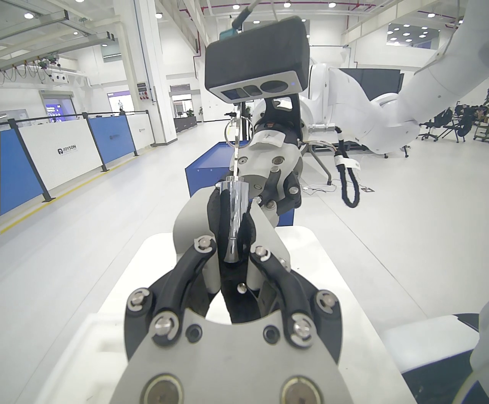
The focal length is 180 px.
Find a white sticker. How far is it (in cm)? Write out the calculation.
Position in the image: (276, 138)
Endpoints: (252, 137), (284, 138)
Size in pixels = √((284 − 252)² + (138 − 137)²) = 32 px
True size ≈ 3.3 cm
Distance = focal length × true size / size in pixels = 180 × 3.3 / 32 = 18.6 cm
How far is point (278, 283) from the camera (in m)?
0.07
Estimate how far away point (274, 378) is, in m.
0.05
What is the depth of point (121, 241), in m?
1.66
